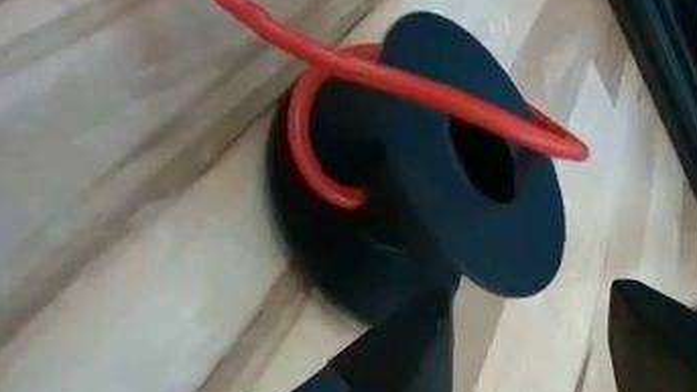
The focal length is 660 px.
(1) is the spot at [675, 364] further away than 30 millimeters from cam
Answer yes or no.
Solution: Yes
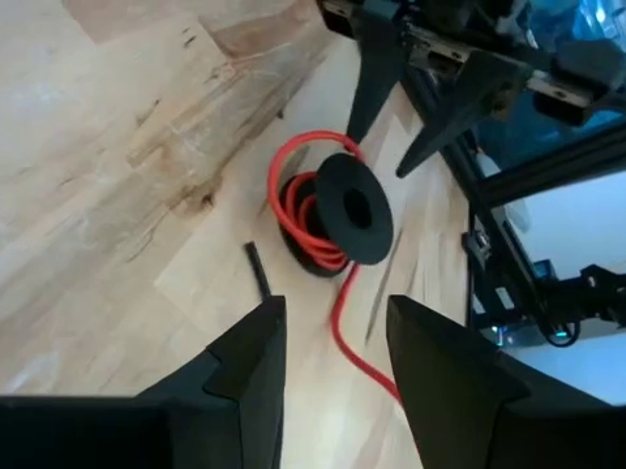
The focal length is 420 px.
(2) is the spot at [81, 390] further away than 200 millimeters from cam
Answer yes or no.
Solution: No
